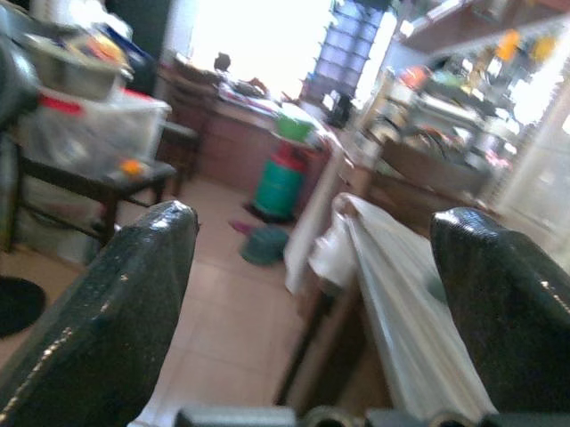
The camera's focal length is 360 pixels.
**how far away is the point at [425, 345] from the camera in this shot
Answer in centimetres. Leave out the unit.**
31

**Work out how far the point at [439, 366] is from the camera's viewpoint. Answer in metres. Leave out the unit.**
0.29

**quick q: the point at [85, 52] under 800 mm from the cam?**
no

